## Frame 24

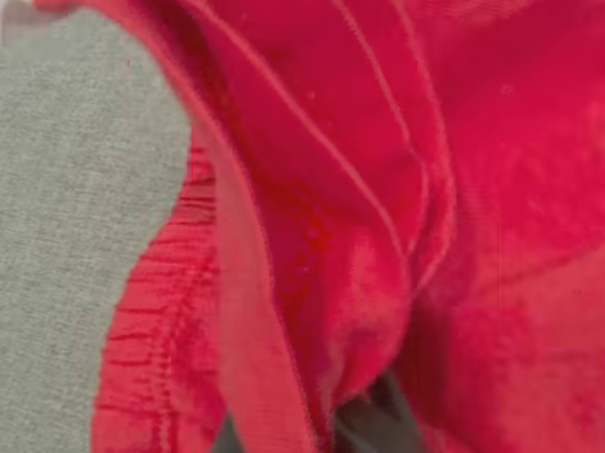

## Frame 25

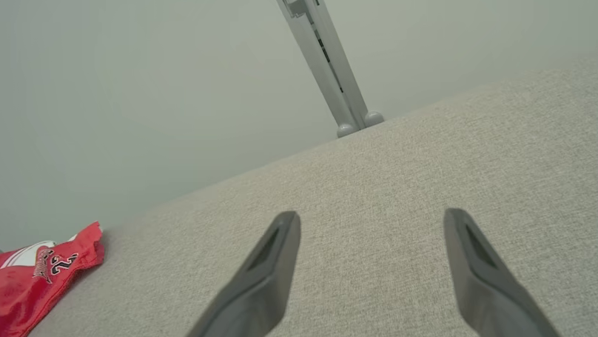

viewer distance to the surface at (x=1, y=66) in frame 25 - 80.0cm
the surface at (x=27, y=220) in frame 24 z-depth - 20.8cm
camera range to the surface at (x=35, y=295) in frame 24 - 19.4cm
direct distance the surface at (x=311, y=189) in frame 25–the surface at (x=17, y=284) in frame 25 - 36.6cm
